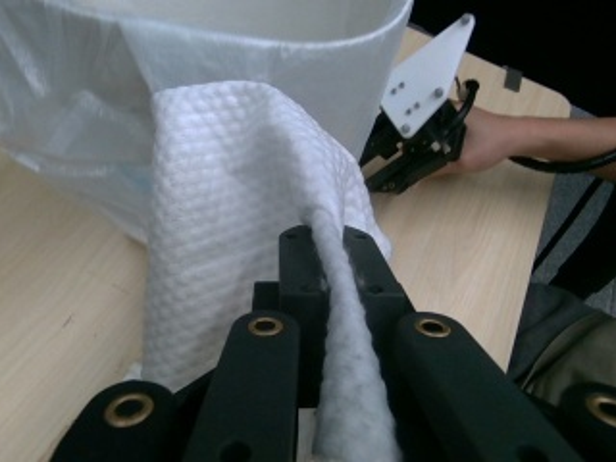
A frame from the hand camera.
### Give me the range from the camera to the point at (453, 333). In millimeters, please. Digits only.
70

### Along the viewing direction, how far away is the thin white bag near (51, 87) (millimeters)? Digits only.
181

### Is the white quilted tissue near (233, 193) nearer the camera than the point at (468, 308), or is it the reverse?
white quilted tissue near (233, 193)

### Depth difference? the point at (422, 239) vs. the point at (310, 174). In millimeters, please. Digits only.
307

### I need the actual distance from the white quilted tissue near (233, 193) to the thin white bag near (51, 87), not the on-screen one. In millimeters, please. Digits only.
107

